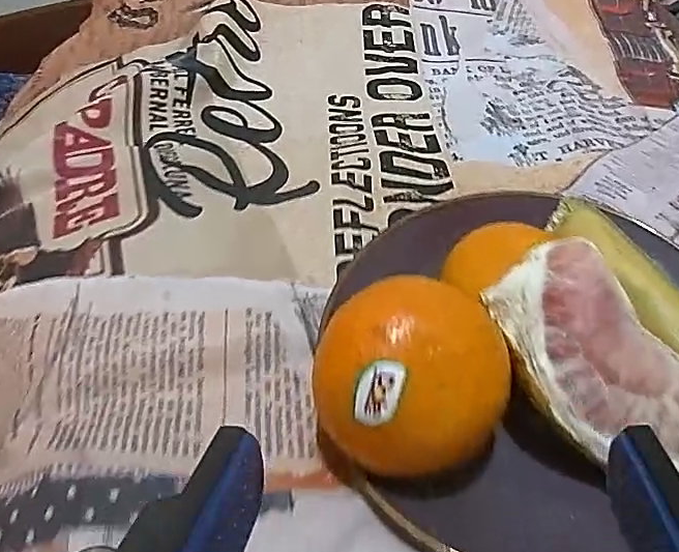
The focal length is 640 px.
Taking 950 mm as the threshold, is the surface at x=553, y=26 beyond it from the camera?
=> No.
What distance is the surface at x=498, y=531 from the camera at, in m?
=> About 0.199 m.
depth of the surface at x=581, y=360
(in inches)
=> About 8.0 in.
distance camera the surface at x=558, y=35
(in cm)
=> About 50.7 cm.
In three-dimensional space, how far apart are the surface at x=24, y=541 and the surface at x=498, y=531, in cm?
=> About 16.7 cm.
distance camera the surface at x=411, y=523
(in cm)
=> About 19.9 cm.
